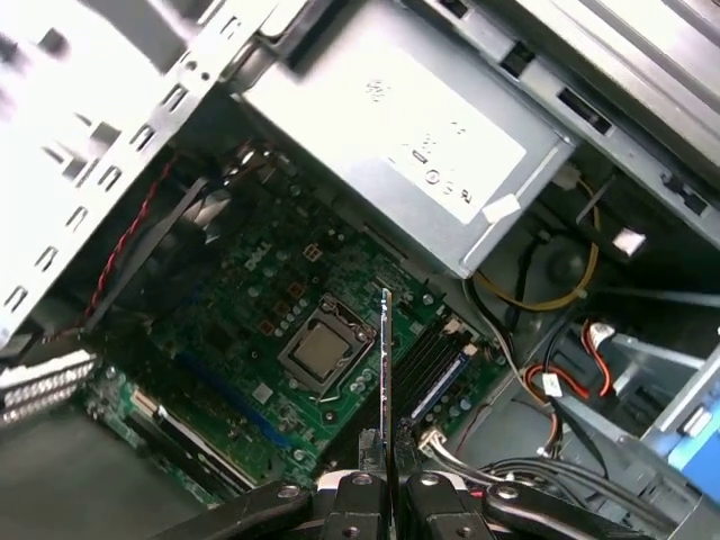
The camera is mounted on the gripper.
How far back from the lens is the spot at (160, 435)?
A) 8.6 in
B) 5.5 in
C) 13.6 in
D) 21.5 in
C
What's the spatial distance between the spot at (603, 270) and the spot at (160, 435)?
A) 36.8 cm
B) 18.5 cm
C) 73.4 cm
A
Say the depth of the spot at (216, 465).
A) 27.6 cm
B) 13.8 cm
A
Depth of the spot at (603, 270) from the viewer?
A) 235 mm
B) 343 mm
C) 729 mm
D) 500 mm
B
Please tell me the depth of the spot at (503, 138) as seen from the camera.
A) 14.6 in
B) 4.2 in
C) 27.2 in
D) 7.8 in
D
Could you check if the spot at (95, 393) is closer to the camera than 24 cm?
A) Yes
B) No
B
